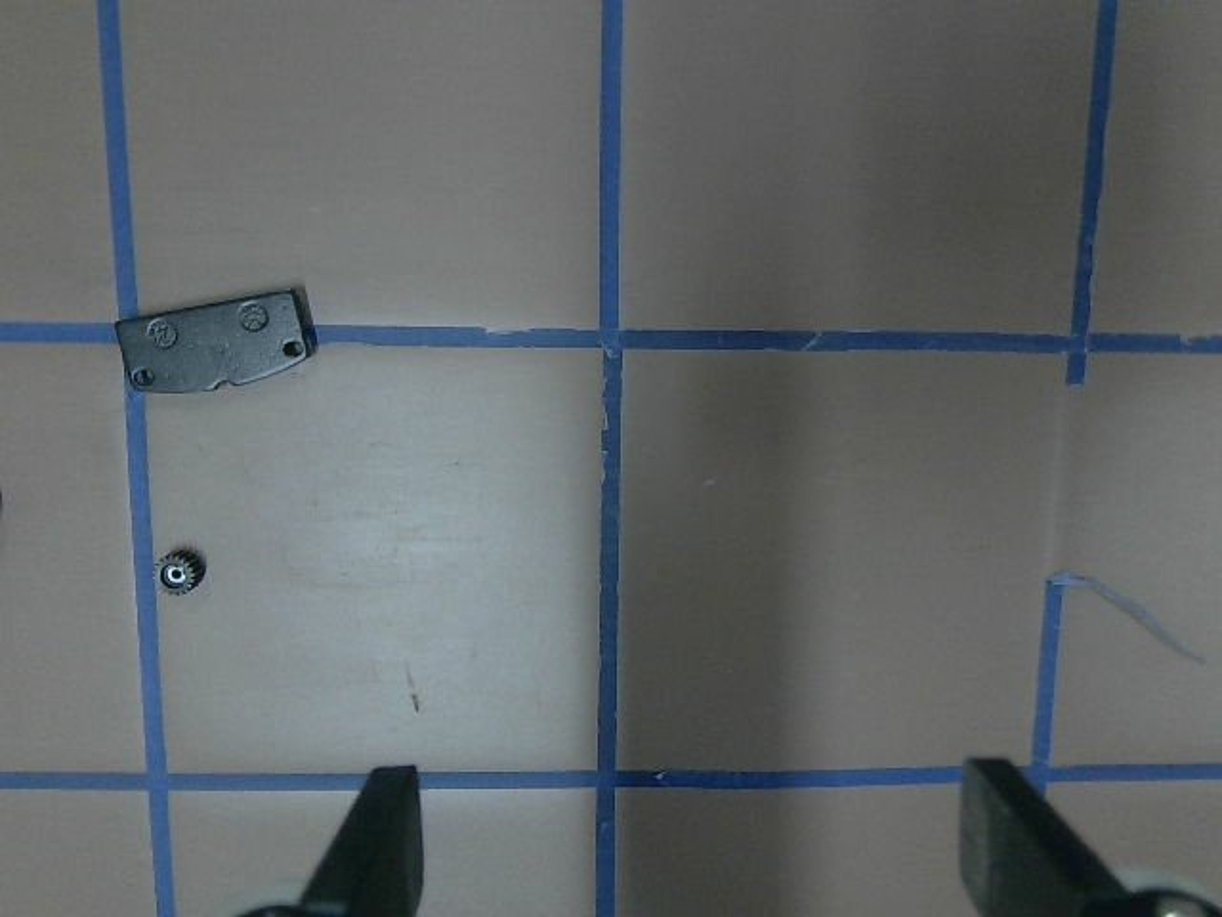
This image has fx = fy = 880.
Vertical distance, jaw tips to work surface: 30.3 centimeters
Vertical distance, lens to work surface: 45.3 centimeters
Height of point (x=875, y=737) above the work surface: 0.0 centimeters
